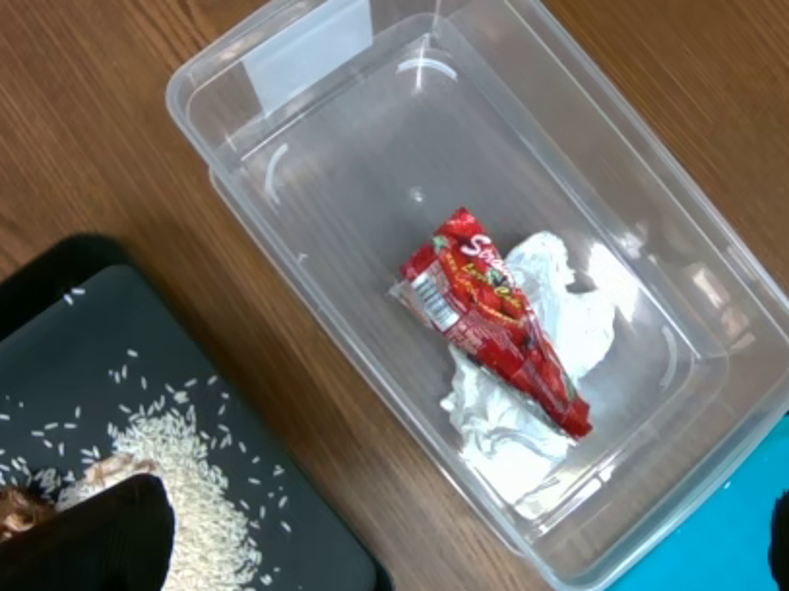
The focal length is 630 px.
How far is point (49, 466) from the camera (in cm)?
35.1
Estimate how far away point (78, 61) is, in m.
0.394
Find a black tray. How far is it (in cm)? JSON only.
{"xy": [18, 361], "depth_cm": 35.7}
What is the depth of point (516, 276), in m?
0.352
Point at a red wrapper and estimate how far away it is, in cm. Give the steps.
Position in the image: (462, 293)
Edges: (426, 245), (588, 407)
Span in pixels = √((588 - 426)² + (407 - 245)²) = 229 px
Actual span ≈ 12.3 cm
Depth = focal length · actual span / span in pixels = 630 · 12.3 / 229 = 33.8 cm
